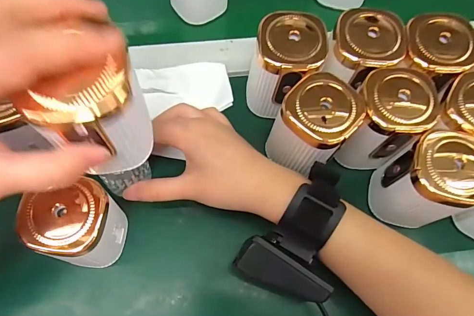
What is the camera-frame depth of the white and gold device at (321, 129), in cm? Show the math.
Opposite edges: (347, 84), (275, 162)
Actual size across the line of sight ≈ 8.6 cm
Apparent size = √((347 − 275)² + (162 − 84)²) = 106 px
Focal length ≈ 330 px
Distance = focal length × actual size ÷ apparent size = 330 × 8.6 ÷ 106 = 26.8 cm
